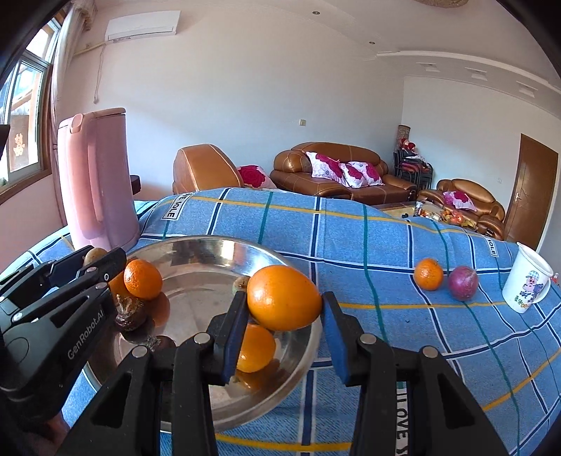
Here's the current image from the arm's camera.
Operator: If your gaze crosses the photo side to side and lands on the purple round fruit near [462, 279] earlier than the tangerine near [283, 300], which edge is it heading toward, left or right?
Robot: Left.
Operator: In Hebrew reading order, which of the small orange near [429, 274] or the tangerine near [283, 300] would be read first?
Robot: The small orange.
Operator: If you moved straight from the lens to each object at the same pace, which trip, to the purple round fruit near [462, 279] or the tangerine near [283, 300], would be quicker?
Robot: The tangerine.
